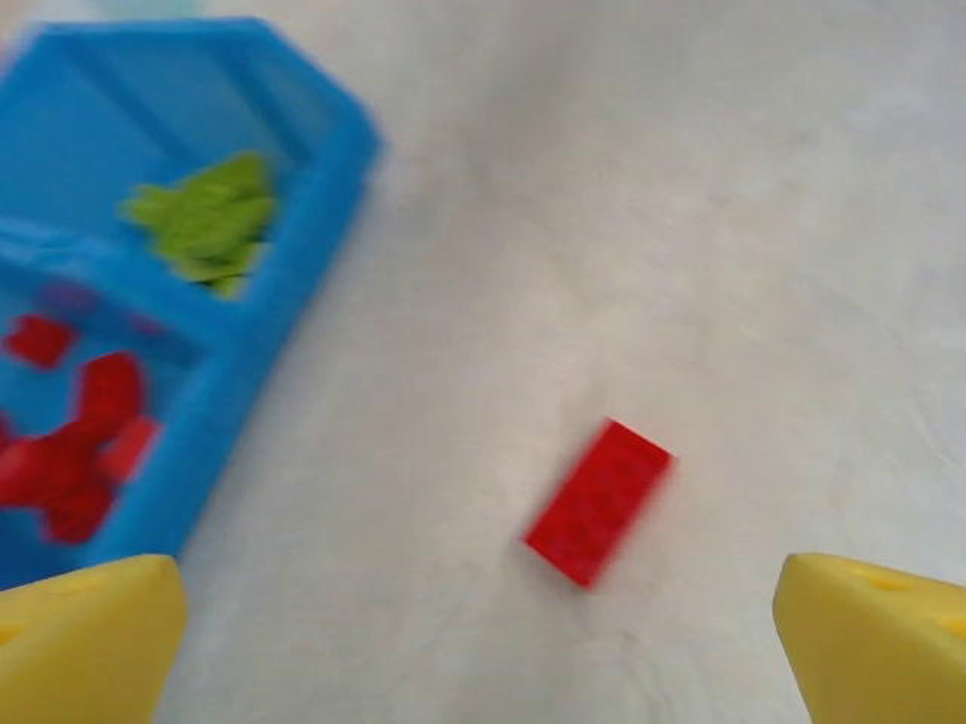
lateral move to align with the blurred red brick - Right 50 mm
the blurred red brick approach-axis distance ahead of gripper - 122 mm
